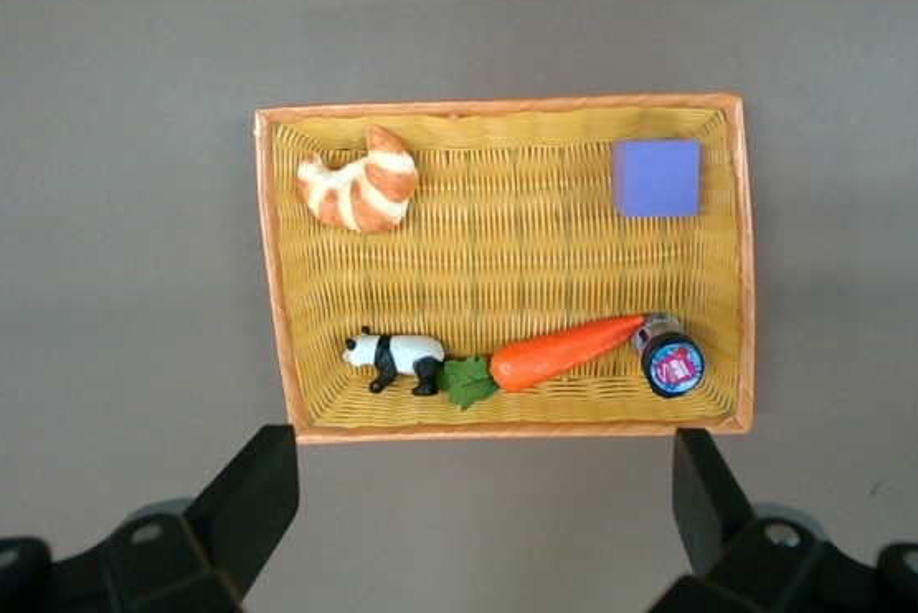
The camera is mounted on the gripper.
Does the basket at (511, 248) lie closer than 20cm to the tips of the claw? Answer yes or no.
no
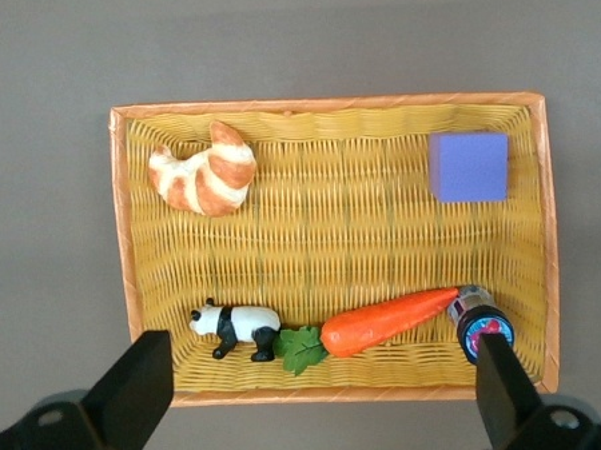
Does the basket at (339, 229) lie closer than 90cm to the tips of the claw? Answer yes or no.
yes
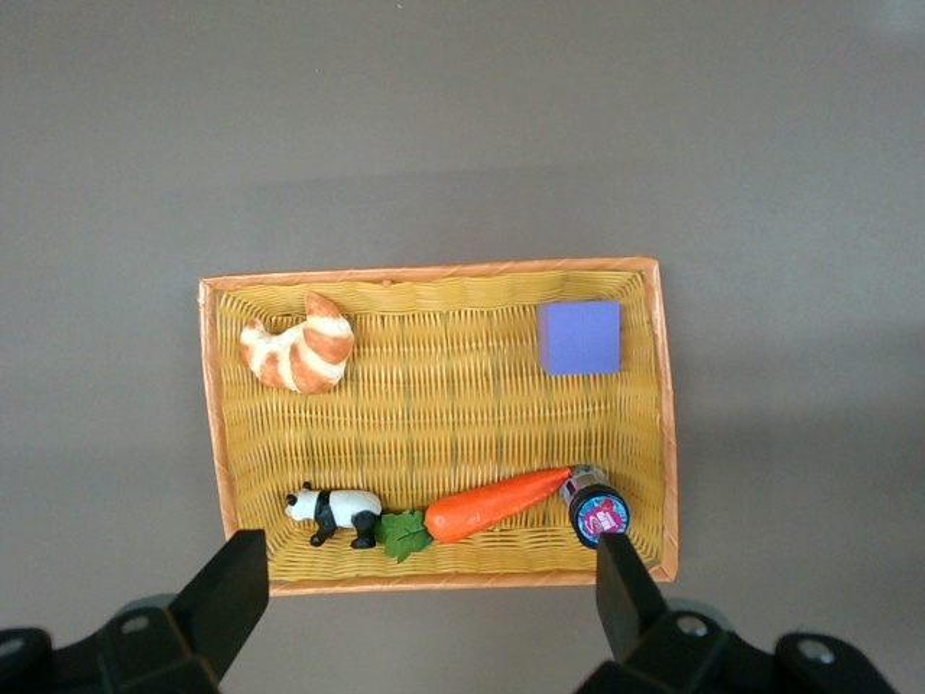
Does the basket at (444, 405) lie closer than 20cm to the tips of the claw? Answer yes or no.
no
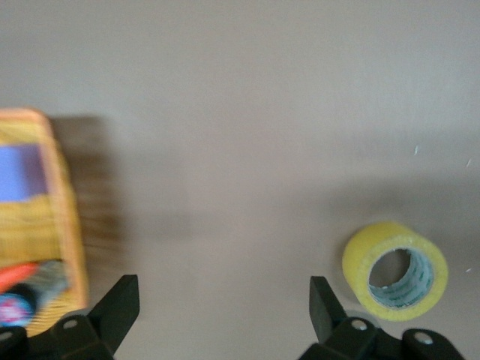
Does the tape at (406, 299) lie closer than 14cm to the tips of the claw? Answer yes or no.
no
